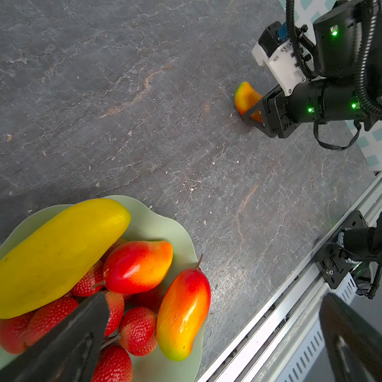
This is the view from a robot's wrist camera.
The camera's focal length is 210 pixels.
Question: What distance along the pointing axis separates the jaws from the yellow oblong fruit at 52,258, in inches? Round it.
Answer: The gripper's remaining advance to be level with the yellow oblong fruit at 52,258 is 3 in.

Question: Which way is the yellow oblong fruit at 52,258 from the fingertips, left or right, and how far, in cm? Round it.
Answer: Relative to the jaws, the side-to-side position of the yellow oblong fruit at 52,258 is 13 cm to the left.

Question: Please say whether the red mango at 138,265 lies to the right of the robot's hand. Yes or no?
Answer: no

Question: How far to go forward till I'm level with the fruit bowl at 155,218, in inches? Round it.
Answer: The approach depth from the fingertips to the fruit bowl at 155,218 is about 6 in.

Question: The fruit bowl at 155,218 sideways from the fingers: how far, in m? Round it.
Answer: Centering the tool tip on the fruit bowl at 155,218 calls for a sideways translation of 0.06 m to the left.

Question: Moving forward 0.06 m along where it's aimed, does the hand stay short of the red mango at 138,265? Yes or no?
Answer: yes

